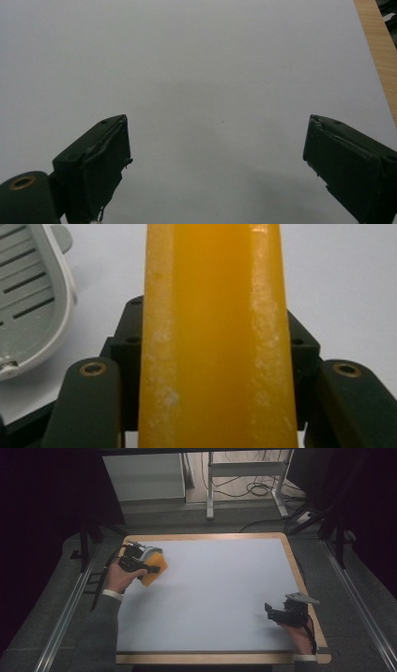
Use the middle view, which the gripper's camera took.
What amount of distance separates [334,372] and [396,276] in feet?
0.934

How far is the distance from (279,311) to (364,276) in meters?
0.262

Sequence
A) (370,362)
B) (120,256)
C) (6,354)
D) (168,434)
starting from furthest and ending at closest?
(370,362) → (120,256) → (6,354) → (168,434)

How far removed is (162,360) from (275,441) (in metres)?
0.030

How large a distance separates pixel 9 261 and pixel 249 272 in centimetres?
15.4

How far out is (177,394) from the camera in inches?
2.77

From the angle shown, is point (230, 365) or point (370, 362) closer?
point (230, 365)

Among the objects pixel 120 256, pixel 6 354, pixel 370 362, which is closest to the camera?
pixel 6 354

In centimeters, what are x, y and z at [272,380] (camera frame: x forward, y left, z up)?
(7.2, -1.6, -1.0)

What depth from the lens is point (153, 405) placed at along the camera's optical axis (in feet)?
0.230

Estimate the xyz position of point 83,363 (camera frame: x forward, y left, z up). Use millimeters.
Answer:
(80, 30, -7)

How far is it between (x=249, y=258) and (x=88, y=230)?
0.627ft

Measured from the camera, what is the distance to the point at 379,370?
0.886 ft

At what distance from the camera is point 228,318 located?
0.242 ft

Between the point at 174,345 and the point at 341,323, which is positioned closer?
the point at 174,345

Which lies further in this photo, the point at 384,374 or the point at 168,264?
the point at 384,374

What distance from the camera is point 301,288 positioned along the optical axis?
0.271 meters

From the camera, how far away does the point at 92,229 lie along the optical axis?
23.3 centimetres

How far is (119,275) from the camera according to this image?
22.8cm

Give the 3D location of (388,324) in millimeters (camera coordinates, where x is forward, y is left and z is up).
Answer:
(287, -170, 11)

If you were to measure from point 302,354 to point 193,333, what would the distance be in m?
0.032

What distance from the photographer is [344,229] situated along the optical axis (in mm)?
306

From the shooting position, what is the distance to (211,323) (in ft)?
0.241
